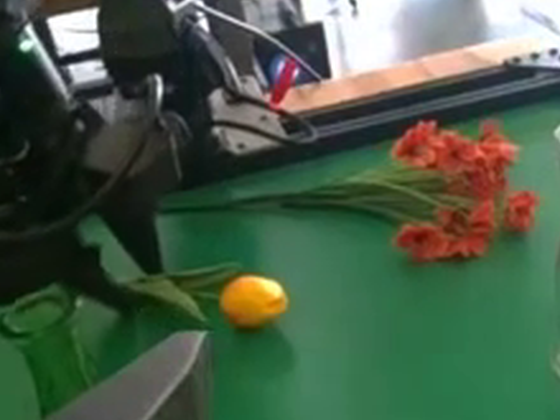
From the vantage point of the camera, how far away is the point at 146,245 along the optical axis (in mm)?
581

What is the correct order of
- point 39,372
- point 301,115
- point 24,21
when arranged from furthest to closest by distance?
point 301,115, point 24,21, point 39,372

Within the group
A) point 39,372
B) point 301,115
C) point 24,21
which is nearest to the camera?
point 39,372

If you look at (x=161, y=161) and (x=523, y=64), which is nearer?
(x=161, y=161)

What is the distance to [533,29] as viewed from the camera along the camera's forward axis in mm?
3335

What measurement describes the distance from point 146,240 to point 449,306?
21.2 centimetres

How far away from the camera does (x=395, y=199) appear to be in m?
0.624

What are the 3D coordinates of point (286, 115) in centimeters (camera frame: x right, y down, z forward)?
(0.8, -8.7, 77.1)

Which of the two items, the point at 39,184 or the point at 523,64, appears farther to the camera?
the point at 523,64

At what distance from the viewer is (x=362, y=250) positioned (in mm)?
600

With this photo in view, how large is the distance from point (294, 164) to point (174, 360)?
2.148 feet

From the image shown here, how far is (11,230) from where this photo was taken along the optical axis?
1.573 ft

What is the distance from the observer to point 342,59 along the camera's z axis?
131.32 inches

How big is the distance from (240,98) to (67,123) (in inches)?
10.65

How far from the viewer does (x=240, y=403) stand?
48.0cm

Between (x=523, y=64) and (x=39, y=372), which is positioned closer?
(x=39, y=372)

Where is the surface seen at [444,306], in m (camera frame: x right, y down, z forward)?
(0.106, 0.062, 0.523)

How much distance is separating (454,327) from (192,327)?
0.175 m

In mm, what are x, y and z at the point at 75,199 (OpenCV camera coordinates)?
(-123, -6, 510)

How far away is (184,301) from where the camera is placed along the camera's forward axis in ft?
1.853

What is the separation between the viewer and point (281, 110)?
2.508ft

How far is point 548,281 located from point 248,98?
339mm

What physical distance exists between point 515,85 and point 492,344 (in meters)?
0.369
